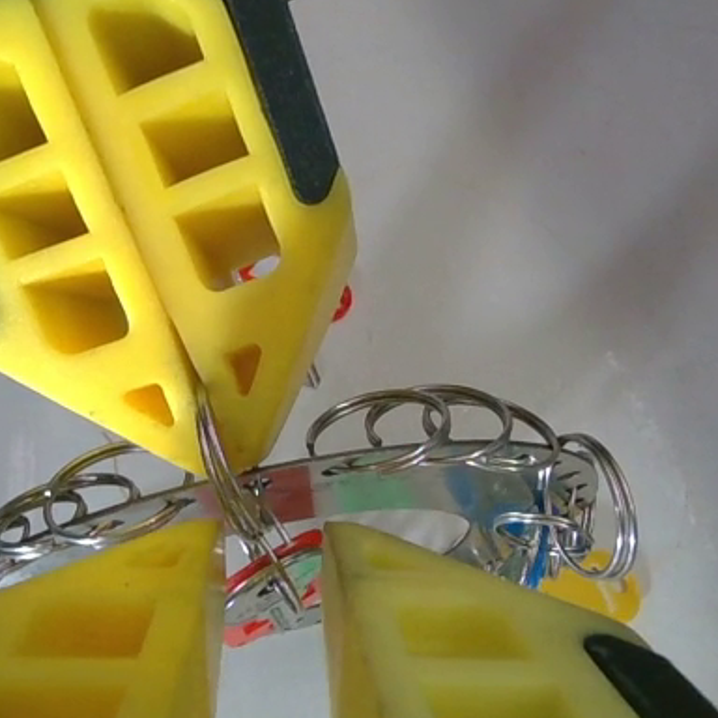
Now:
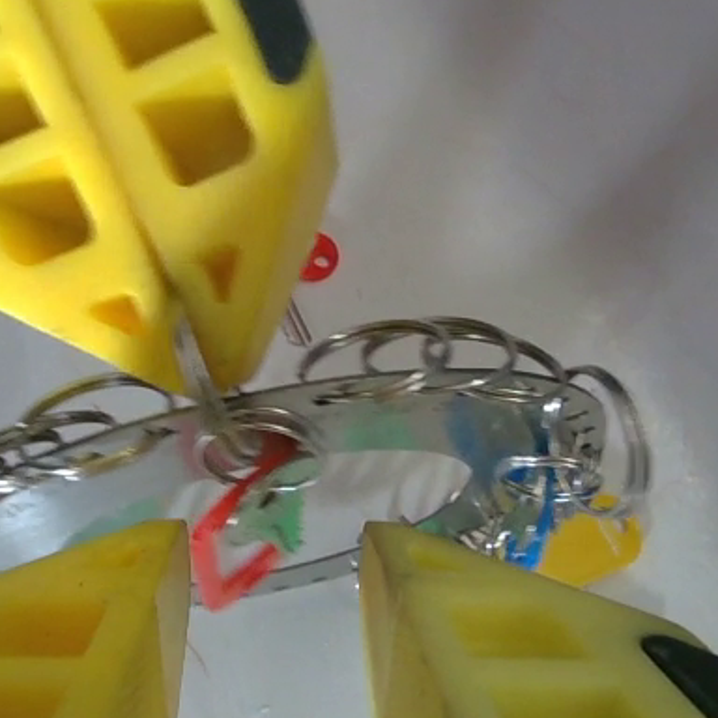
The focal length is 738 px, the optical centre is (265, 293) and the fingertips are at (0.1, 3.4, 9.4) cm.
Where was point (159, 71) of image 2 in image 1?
[196, 188]
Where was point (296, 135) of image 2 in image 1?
[319, 249]
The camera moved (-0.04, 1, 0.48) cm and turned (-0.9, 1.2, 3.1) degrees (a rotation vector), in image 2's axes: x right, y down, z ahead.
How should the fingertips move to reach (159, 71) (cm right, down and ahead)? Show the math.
In image 1: (196, 188)
Lens distortion: small
Corrected for the turn = (196, 188) rotated by (0.9, -1.2, -3.1) degrees = (174, 180)
Disparity in y = 180 - 71 = 109 px
Pixels from centre = 180 - 293 = -113 px
Depth = (focal length * move down - pixels from centre * move ahead) / disparity = (738 * 1 - (-113) * 0.48) / 109 = (738 - (-54.24)) / 109 = 792.24 / 109 = 7.3 cm
Right of the camera = (x - centre x) * depth / focal length = (159 - 265) * 7.3 / 738 = -1.0 cm
Down from the camera = (y - centre y) * depth / focal length = (71 - 293) * 7.3 / 738 = -2.2 cm
Offset = (right, down, depth) - fingertips = (-1.0, -2.2, 7.3) - (0.1, 3.4, 9.4) = (-1.1, -5.6, -2.1) cm
Would closing now pinch that exact spot? no
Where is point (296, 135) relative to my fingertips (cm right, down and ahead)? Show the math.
In image 1: (319, 249)
Lens distortion: small
Corrected for the turn = (319, 249) rotated by (0.9, -1.2, -3.1) degrees = (301, 235)
Disparity in y = 235 - 135 = 100 px
Pixels from centre = 235 - 293 = -58 px
Depth = (focal length * move down - pixels from centre * move ahead) / disparity = (738 * 1 - (-58) * 0.48) / 100 = (738 - (-27.84)) / 100 = 765.84 / 100 = 7.7 cm
Right of the camera = (x - centre x) * depth / focal length = (296 - 265) * 7.7 / 738 = 0.3 cm
Down from the camera = (y - centre y) * depth / focal length = (135 - 293) * 7.7 / 738 = -1.6 cm
Offset = (right, down, depth) - fingertips = (0.3, -1.6, 7.7) - (0.1, 3.4, 9.4) = (0.2, -5.0, -1.7) cm
Would closing now pinch that exact spot? no
